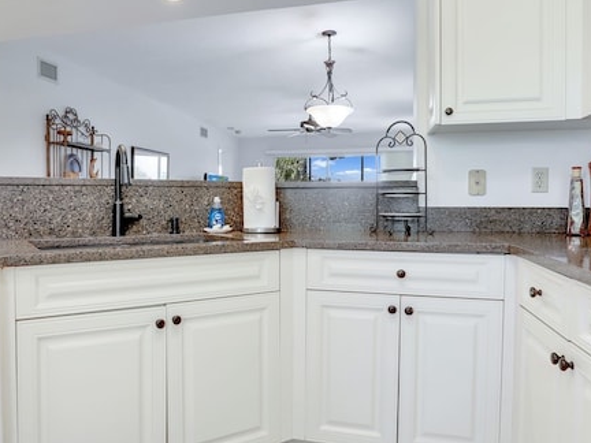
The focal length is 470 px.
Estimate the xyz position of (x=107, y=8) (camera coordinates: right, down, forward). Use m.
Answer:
(-1.08, -1.22, 2.54)

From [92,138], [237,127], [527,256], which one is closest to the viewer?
[527,256]

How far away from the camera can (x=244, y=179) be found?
6.95 ft

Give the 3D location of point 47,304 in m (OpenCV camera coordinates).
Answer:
(-0.74, 0.25, 1.34)

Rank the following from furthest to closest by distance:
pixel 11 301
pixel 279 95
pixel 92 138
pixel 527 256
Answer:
pixel 279 95
pixel 92 138
pixel 527 256
pixel 11 301

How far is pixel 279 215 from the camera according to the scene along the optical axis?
2.26 m

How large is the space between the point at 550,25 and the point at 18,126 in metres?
3.77

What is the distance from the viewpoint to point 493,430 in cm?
171

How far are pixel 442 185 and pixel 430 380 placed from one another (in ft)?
3.05

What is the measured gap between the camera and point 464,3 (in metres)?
1.89

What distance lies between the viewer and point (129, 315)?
1460 mm

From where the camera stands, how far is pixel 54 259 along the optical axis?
1.32m

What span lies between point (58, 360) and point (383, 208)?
5.00ft

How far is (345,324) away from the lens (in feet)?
5.76

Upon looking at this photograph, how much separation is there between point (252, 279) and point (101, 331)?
1.77 ft

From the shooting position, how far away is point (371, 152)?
9.48 meters

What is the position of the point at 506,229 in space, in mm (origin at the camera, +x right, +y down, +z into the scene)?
(931, 30, 2198)

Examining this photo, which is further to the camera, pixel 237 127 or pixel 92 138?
pixel 237 127

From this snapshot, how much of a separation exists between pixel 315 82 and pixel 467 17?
3870 mm

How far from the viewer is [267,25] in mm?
3798

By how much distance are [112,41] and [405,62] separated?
2908mm

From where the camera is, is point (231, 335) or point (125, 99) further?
point (125, 99)
